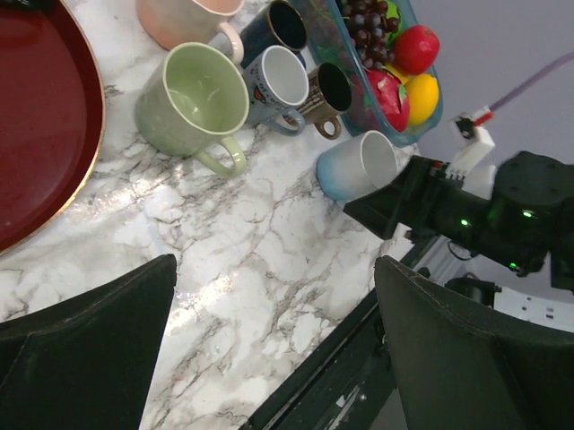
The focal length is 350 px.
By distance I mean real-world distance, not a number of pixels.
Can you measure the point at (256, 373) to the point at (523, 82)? Around 0.670 m.
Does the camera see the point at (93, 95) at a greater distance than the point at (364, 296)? no
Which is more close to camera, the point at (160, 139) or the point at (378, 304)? The point at (160, 139), by the look of it.
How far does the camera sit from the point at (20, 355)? Estimated at 0.064 m.
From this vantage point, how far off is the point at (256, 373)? It's 0.408 m away.
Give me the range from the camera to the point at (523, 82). Looks like 0.632 m.
